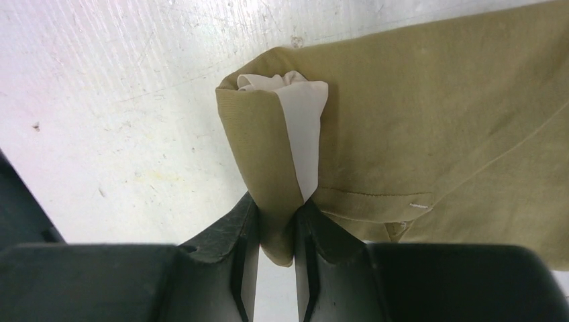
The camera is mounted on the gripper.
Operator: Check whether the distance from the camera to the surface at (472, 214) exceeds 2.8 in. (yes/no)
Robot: yes
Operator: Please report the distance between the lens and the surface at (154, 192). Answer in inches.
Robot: ~6.7 in
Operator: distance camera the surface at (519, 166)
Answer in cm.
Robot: ~12.7 cm
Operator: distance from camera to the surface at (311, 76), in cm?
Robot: ~11.8 cm
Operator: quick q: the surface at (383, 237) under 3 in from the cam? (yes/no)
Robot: no
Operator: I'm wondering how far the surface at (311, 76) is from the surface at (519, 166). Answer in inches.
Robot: ~3.9 in
